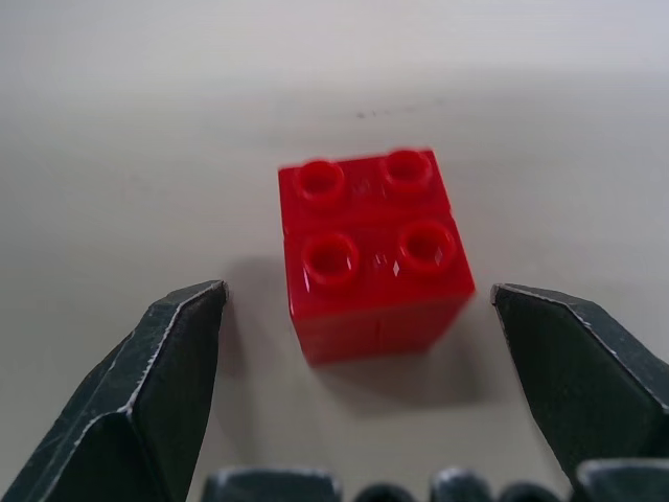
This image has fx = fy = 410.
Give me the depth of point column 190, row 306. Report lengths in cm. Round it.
Roughly 8 centimetres
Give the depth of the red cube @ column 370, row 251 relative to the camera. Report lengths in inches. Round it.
Roughly 3 inches
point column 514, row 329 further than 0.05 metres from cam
Yes
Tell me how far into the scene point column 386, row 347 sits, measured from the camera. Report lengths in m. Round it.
Roughly 0.09 metres
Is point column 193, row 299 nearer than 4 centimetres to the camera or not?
No
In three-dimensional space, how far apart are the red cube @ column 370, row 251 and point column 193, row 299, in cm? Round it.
Roughly 4 centimetres
